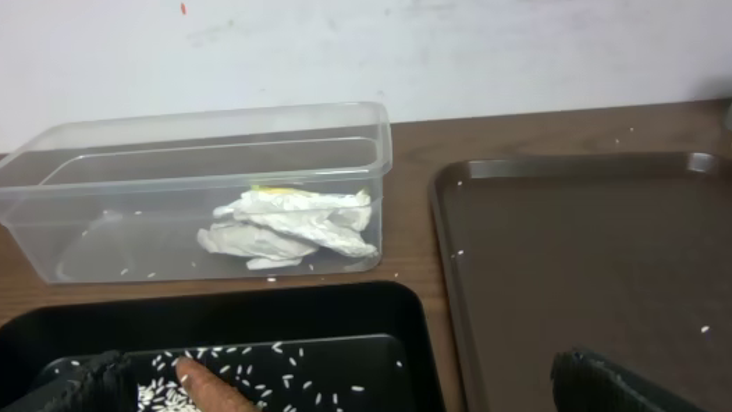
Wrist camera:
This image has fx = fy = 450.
further back: the spot at pixel [217, 373] or the spot at pixel [464, 222]: the spot at pixel [464, 222]
line length the spot at pixel [249, 157] to the spot at pixel [457, 370]: 0.274 m
measured depth of the spot at pixel [526, 368]: 0.279 m
distance from camera to the spot at pixel [249, 157]: 0.437 m
the spot at pixel [457, 370] z-depth: 0.284 m
nearer the camera, the spot at pixel [238, 41] or the spot at pixel [706, 155]: the spot at pixel [706, 155]
